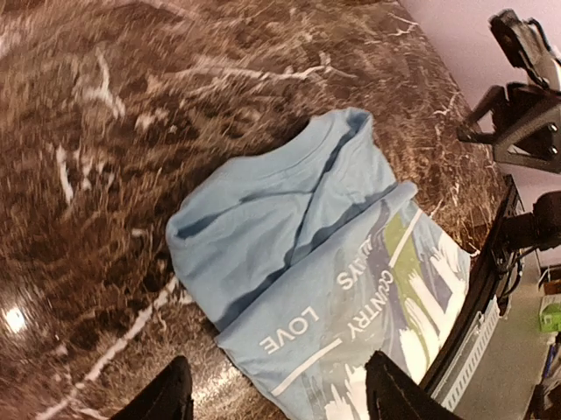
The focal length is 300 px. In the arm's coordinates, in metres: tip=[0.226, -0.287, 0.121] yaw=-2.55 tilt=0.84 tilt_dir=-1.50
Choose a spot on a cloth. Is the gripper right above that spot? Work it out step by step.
Cloth: at (316, 266)
Going straight down, the gripper lands at: (199, 333)
Gap right in the picture ≈ 0.072 m
Gap up in the picture ≈ 0.046 m
Picture right, in the arm's axes = (cos(yaw), sin(yaw)) = (cos(-2.55), sin(-2.55)) = (-0.830, -0.558)
Picture up, in the arm's axes = (-sin(yaw), cos(yaw)) = (0.558, -0.830)
Move = gap right · picture right + gap up · picture up = 0.072 · (-0.830, -0.558) + 0.046 · (0.558, -0.830) = (-0.034, -0.078) m
New position = tip + move = (0.226, -0.287) + (-0.034, -0.078) = (0.192, -0.365) m
Distance to move = √((-0.034)² + (-0.078)²) = 0.085 m
Lined up (within 0.02 m)? 0.085 ≥ 0.02, so no
